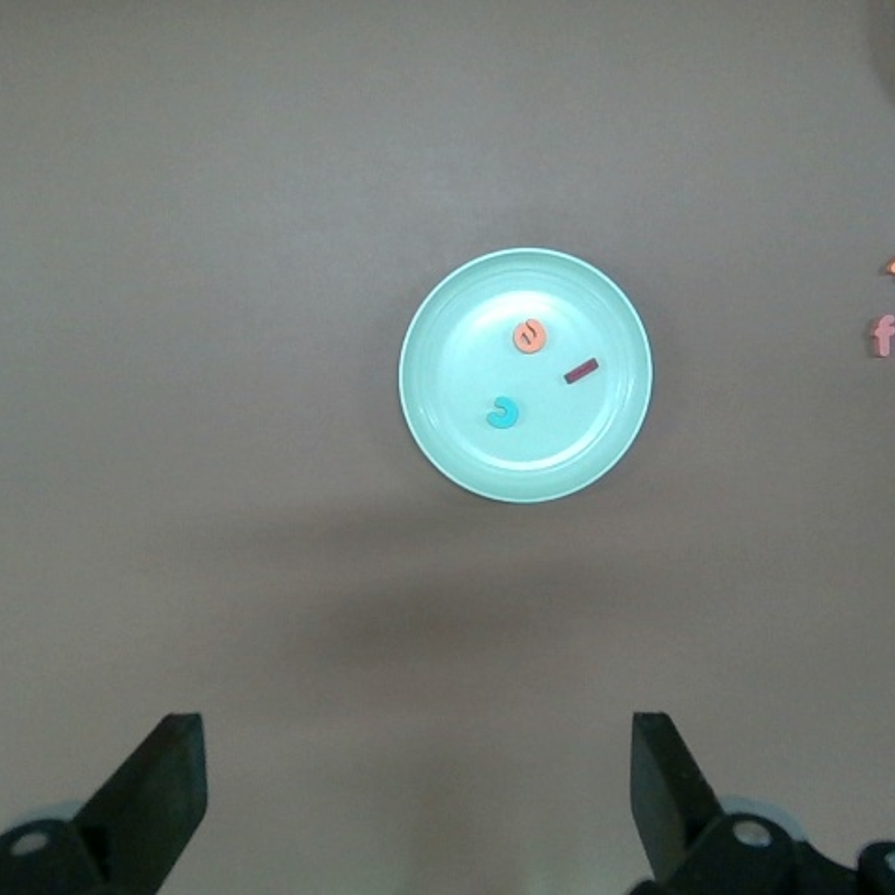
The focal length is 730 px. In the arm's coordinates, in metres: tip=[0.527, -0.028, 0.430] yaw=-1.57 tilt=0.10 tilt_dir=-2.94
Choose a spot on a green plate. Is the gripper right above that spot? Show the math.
Green plate: at (517, 433)
Where the gripper would land: (442, 433)
Gap right in the picture ≈ 0.061 m
Gap up in the picture ≈ -0.002 m
Picture right, in the arm's axes = (cos(yaw), sin(yaw)) = (cos(-1.57), sin(-1.57)) = (0.001, -1.000)
Picture up, in the arm's axes = (-sin(yaw), cos(yaw)) = (1.000, 0.001)
Move = gap right × picture right + gap up × picture up = 0.061 × (0.001, -1.000) + (-0.002) × (1.000, 0.001) = (-0.002, -0.061) m
Goal = tip + move = (0.527, -0.028) + (-0.002, -0.061) = (0.525, -0.089) m
Length of the move = √((-0.002)² + (-0.061)²) = 0.061 m
Lined up (within 0.02 m)? 0.061 ≥ 0.02, so no
